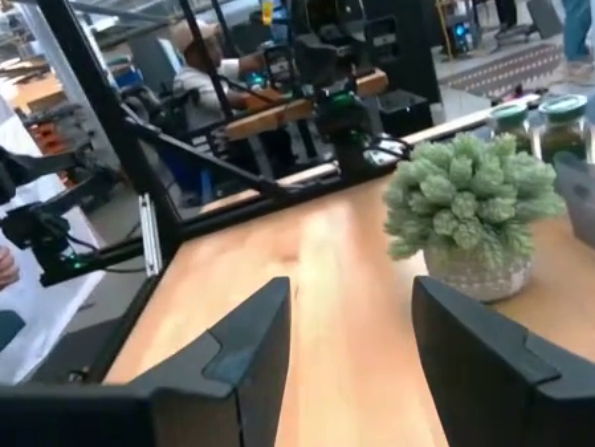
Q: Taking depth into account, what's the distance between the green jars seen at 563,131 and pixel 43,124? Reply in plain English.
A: Best guess: 513.2 centimeters.
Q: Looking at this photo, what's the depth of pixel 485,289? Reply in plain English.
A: I'd say 36.4 centimeters.
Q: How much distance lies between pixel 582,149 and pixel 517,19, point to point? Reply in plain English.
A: My estimate is 542.2 centimeters.
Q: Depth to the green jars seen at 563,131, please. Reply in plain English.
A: Roughly 44.0 centimeters.
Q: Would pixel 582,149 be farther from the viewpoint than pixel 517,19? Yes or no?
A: no
